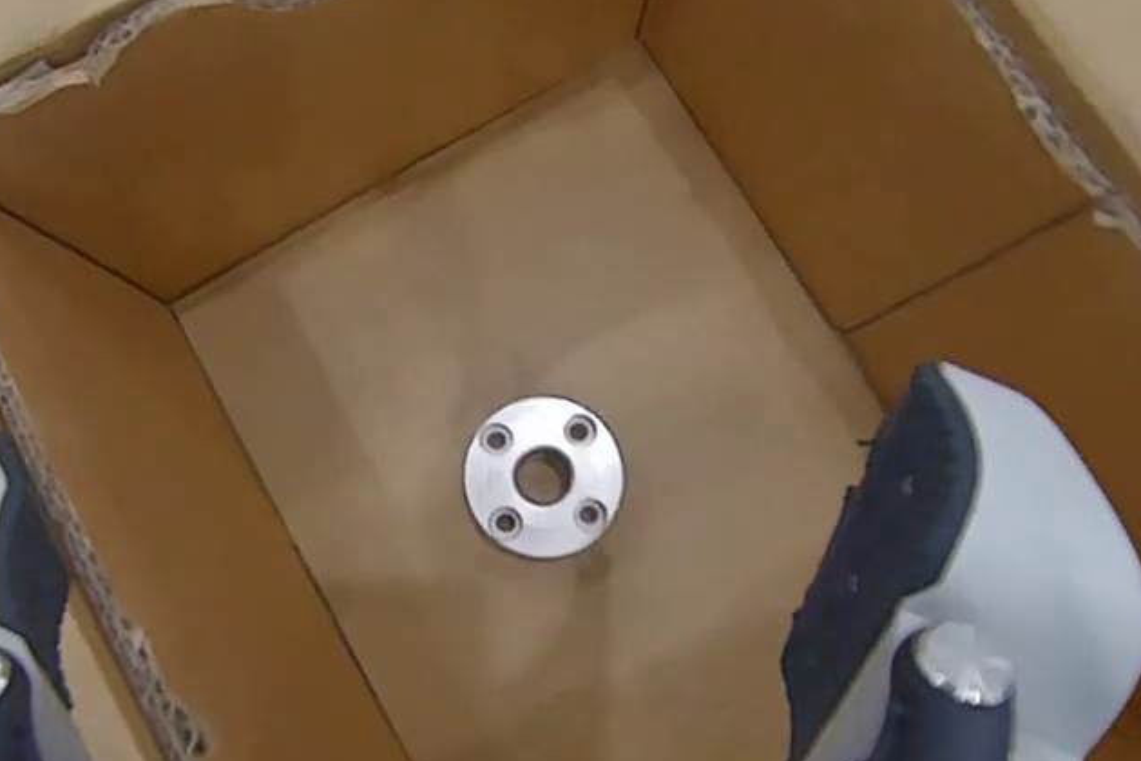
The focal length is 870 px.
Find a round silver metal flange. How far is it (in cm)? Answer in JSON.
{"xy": [540, 466], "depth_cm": 32.0}
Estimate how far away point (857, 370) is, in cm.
31.8
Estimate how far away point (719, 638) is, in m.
0.31
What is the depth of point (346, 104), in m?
0.27
